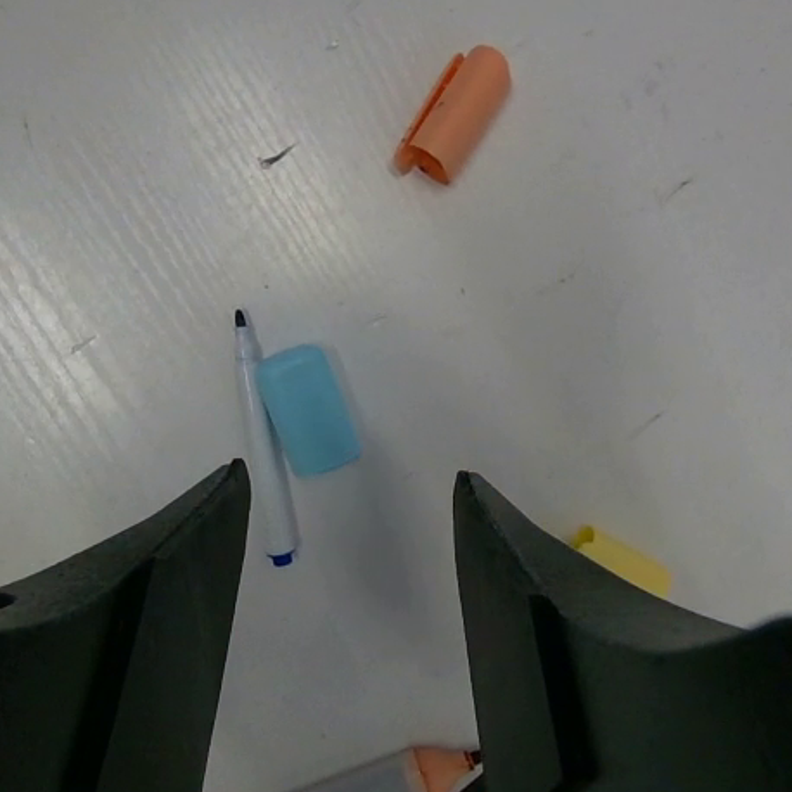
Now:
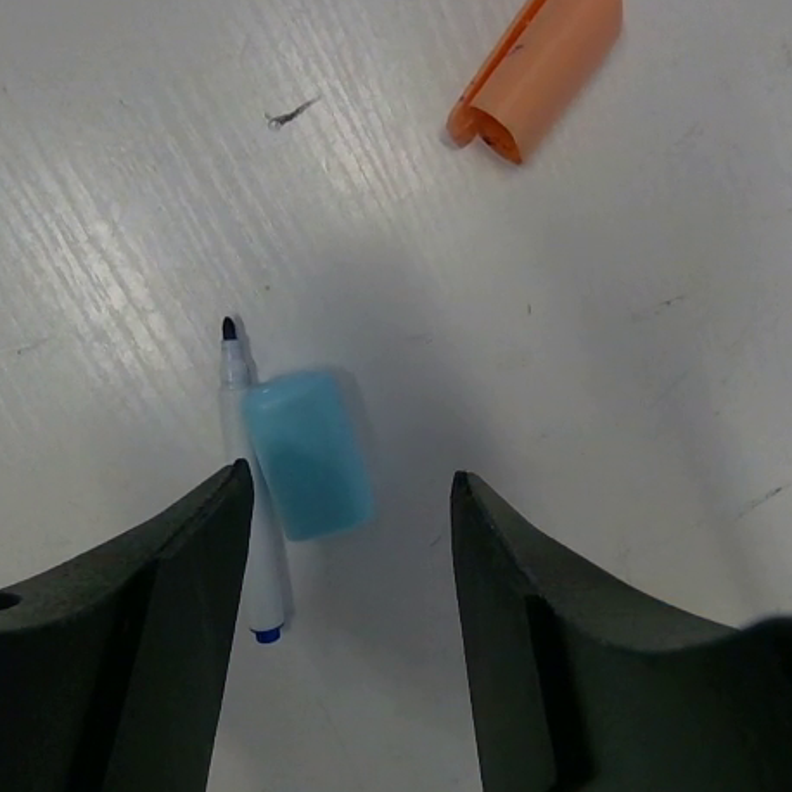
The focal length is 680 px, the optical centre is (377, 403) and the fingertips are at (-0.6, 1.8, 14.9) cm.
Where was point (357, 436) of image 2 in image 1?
[341, 397]
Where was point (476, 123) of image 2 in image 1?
[414, 157]
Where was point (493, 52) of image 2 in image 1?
[423, 107]
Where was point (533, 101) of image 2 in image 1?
[454, 140]
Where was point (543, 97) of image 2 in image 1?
[461, 137]
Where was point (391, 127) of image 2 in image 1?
[352, 162]
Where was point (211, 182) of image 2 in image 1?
[220, 209]
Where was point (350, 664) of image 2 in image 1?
[349, 580]
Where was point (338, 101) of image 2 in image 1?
[311, 145]
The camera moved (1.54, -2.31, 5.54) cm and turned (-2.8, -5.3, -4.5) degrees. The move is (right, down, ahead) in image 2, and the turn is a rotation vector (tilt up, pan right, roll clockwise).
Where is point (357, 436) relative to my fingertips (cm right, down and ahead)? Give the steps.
Match in image 1: (341, 397)
Lens distortion: small
Without the rotation = (341, 397) rotated by (2.8, 5.3, 4.5) degrees = (406, 363)
Parallax in y = 363 - 436 = -73 px
Pixels from centre = 363 - 403 = -40 px
Depth = (focal length × move down - pixels from centre × move ahead) / parallax = (680 × (-2.31) - (-40) × 5.54) / (-73) = (-1570.8 - (-221.6)) / (-73) = -1349.2 / (-73) = 18.5 cm
Right of the camera = (x - centre x) × depth / focal length = (357 - 377) × 18.5 / 680 = -0.5 cm
Down from the camera = (y - centre y) × depth / focal length = (436 - 403) × 18.5 / 680 = 0.9 cm
From the fingertips = (right, down, depth) - fingertips = (-0.5, 0.9, 18.5) - (-0.6, 1.8, 14.9) = (0.1, -0.9, 3.6) cm
Is that point where the fingertips would close? no
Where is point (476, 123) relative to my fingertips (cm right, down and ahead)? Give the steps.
Match in image 1: (414, 157)
Lens distortion: small
Without the rotation = (414, 157) rotated by (2.8, 5.3, 4.5) degrees = (500, 122)
Parallax in x = 500 - 476 = 24 px
Pixels from centre = 500 - 377 = 123 px
Depth = (focal length × move right - pixels from centre × move ahead) / parallax = (680 × 1.54 - 123 × 5.54) / 24 = (1047.2 - 681.42) / 24 = 365.78 / 24 = 15.2 cm
Right of the camera = (x - centre x) × depth / focal length = (476 - 377) × 15.2 / 680 = 2.2 cm
Down from the camera = (y - centre y) × depth / focal length = (123 - 403) × 15.2 / 680 = -6.3 cm
From the fingertips = (right, down, depth) - fingertips = (2.2, -6.3, 15.2) - (-0.6, 1.8, 14.9) = (2.8, -8.1, 0.3) cm
Is that point where the fingertips would close? no
